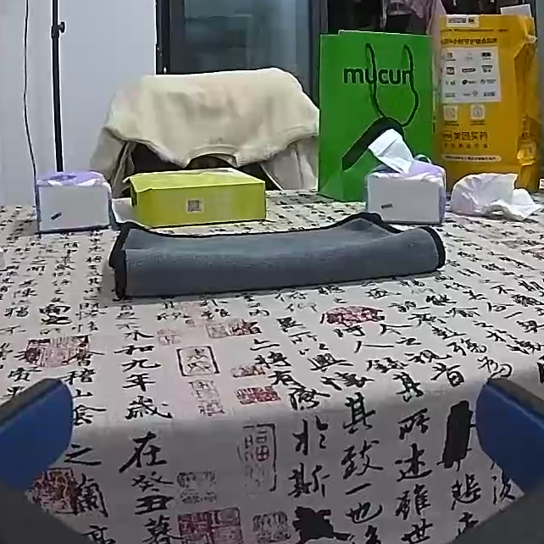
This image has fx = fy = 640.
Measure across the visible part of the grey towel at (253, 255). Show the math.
Real span ≈ 29.7 cm
Edge pixels: (110, 263), (442, 246)
Span in the image = √((442 - 110)² + (263 - 246)²) = 332 px
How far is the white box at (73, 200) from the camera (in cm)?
85.0
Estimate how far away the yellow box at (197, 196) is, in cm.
85.8
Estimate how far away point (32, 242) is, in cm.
74.5
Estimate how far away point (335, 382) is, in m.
0.36
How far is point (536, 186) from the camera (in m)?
1.08
